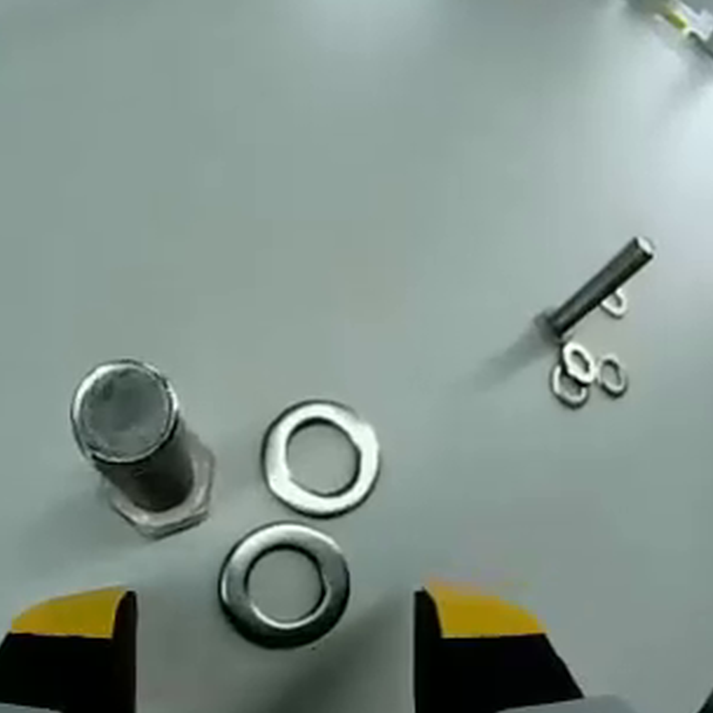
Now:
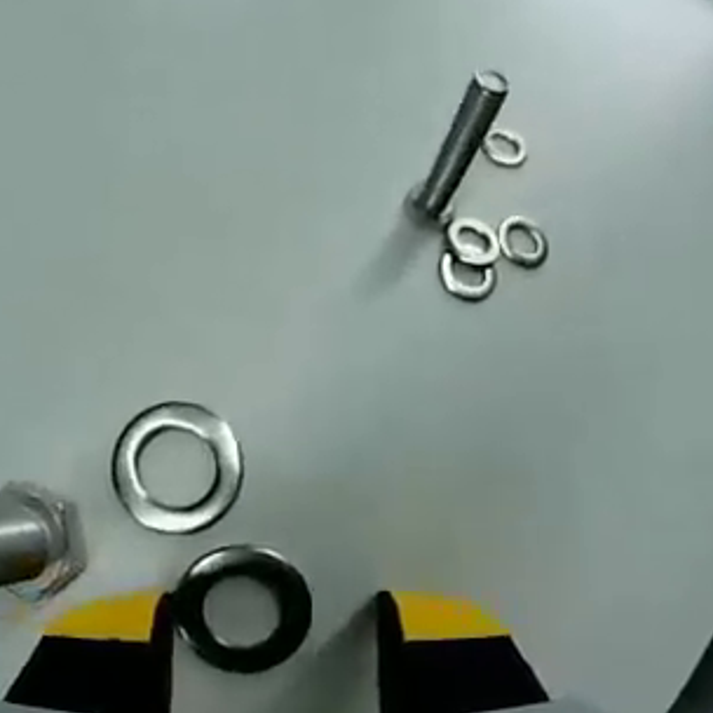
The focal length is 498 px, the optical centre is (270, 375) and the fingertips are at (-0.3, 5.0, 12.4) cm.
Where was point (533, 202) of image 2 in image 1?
[624, 349]
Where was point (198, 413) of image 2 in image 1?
[354, 420]
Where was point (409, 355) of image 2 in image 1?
[516, 433]
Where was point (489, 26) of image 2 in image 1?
[617, 197]
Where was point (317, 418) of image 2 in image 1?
[442, 458]
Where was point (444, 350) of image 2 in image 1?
[540, 441]
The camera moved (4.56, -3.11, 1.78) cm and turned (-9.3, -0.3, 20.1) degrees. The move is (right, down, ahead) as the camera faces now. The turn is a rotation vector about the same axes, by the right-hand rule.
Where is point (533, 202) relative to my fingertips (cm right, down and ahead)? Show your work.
Same point in image 1: (624, 349)
Lens distortion: too large to triangulate
Depth ≈ 15.6 cm
Right of the camera ≈ 9.6 cm
Down from the camera ≈ -6.3 cm
Offset = (right, down, depth) − fingertips = (9.6, -6.3, 15.6) − (-0.3, 5.0, 12.4) = (9.9, -11.3, 3.2) cm
Between the fingers? no
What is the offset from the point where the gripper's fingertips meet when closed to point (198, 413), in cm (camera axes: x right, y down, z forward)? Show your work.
Same point in image 1: (354, 420)
Lens distortion: small
With the camera's turn undone = (354, 420) rotated by (9.3, 0.3, -20.1) degrees = (353, 308)
Disparity in x = 353 − 198 = 155 px
Pixels from centre = 353 − 270 = 83 px
Depth = (focal length × move right − pixels from centre × move ahead) / disparity = (498 × 4.56 − 83 × 1.78) / 155 = (2270.88 − 147.74) / 155 = 2123.14 / 155 = 13.7 cm
Right of the camera = (x − centre x) × depth / focal length = (198 − 270) × 13.7 / 498 = -2.0 cm
Down from the camera = (y − centre y) × depth / focal length = (413 − 375) × 13.7 / 498 = 1.0 cm
Offset = (right, down, depth) − fingertips = (-2.0, 1.0, 13.7) − (-0.3, 5.0, 12.4) = (-1.7, -4.0, 1.3) cm
Between the fingers? no
